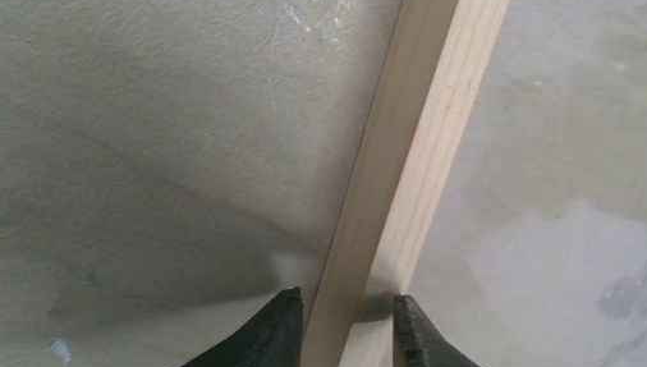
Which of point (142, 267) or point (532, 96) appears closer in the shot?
point (142, 267)

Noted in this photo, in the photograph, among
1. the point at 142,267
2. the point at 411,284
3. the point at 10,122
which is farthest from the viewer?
the point at 411,284

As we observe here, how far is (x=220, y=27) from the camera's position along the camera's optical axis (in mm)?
118

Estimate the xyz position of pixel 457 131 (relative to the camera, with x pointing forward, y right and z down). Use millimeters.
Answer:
(135, 34, -13)

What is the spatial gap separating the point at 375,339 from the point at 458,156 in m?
0.059

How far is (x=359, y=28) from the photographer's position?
0.430 ft

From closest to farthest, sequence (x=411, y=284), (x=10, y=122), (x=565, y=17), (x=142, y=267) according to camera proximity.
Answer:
(x=10, y=122) < (x=142, y=267) < (x=565, y=17) < (x=411, y=284)

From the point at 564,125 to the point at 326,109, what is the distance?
0.089m

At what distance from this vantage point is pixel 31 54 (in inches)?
4.18

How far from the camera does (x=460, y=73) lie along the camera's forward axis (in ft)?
0.420

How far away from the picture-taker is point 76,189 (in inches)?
4.71

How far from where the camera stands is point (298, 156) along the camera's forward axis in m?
0.139

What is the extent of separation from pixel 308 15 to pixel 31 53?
0.055 m

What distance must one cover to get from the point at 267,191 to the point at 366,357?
0.189ft

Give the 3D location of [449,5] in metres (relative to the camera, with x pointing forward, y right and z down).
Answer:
(0.121, 0.028, -0.039)

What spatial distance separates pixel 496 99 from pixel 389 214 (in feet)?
0.172

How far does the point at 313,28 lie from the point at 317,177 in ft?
0.123

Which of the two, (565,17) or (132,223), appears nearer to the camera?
(132,223)

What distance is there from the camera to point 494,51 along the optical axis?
0.151 metres

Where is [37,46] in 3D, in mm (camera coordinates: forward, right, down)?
(106, -51, -25)

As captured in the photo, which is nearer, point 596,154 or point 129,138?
point 129,138

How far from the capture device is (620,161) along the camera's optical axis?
200 millimetres

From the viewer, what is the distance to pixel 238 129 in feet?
0.424
